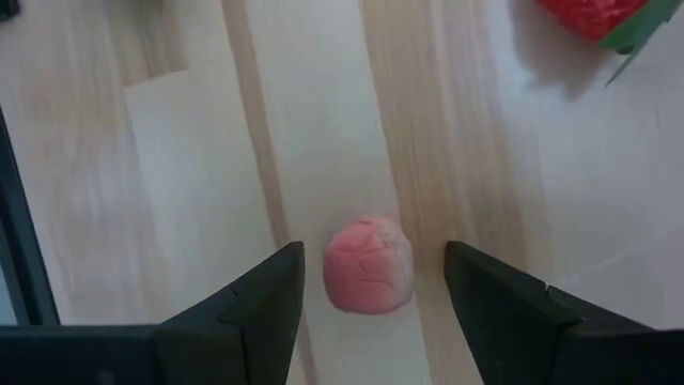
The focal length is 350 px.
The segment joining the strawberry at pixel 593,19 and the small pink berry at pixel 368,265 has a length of 8.2 cm.
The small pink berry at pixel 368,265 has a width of 2.6 cm.
